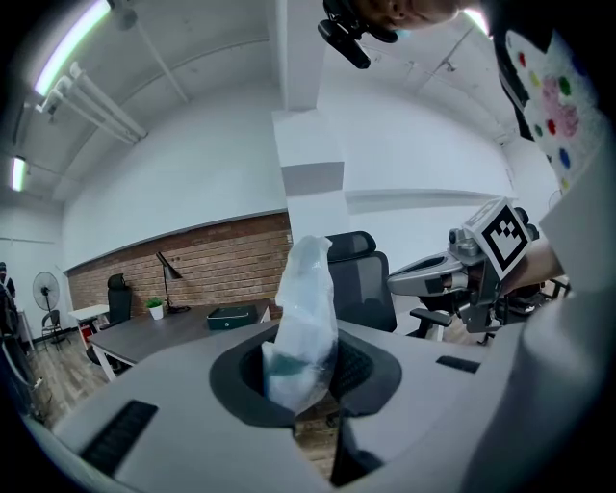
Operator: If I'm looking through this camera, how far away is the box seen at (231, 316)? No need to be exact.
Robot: 26 in
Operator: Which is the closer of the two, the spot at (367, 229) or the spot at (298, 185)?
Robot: the spot at (298, 185)
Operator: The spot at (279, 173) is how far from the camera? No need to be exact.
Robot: 41 in
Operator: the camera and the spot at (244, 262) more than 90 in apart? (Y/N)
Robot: N
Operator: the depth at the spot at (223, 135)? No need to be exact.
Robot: 40 in
